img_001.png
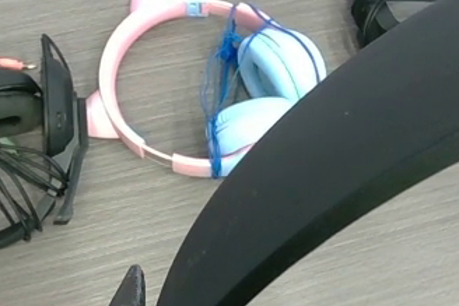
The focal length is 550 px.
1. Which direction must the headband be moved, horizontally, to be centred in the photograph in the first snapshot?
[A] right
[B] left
A
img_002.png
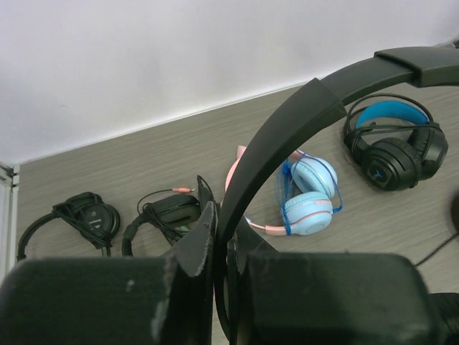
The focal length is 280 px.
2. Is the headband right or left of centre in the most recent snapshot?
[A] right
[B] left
A
